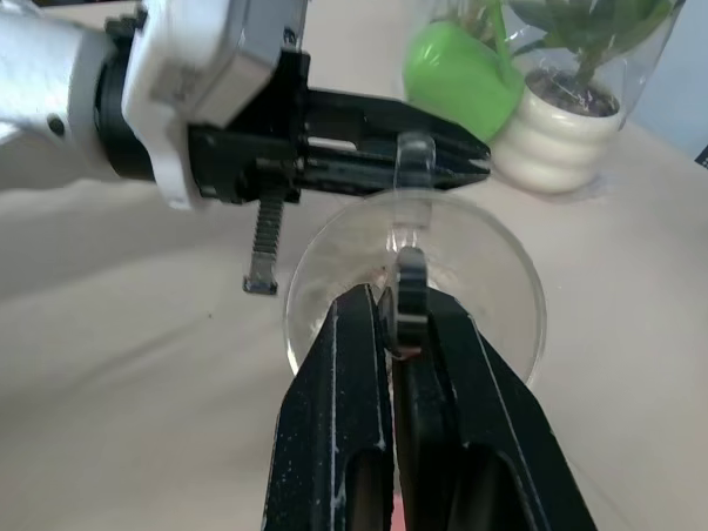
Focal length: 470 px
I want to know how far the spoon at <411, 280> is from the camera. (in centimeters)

7.0 cm or so.

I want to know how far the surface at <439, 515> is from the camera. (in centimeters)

6.4 cm or so.

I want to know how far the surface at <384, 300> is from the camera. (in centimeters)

7.9 cm or so.

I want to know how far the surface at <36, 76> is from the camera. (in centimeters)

14.5 cm or so.

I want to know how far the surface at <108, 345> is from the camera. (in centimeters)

25.9 cm or so.

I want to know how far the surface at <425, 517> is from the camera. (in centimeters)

6.4 cm or so.

